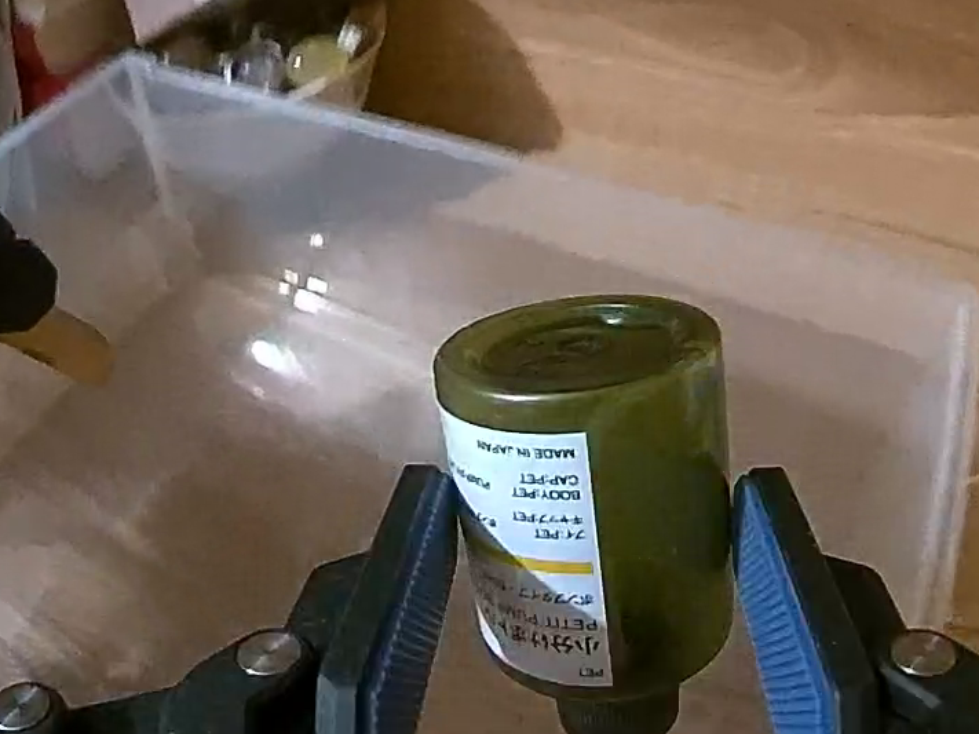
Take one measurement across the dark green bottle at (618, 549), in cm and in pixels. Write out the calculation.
Real span ≈ 3.5 cm
Edge pixels: (467, 559), (728, 543)
Span in pixels = √((728 - 467)² + (559 - 543)²) = 261 px
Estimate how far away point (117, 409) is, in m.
0.233
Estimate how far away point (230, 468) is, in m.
0.220
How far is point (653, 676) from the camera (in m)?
0.105
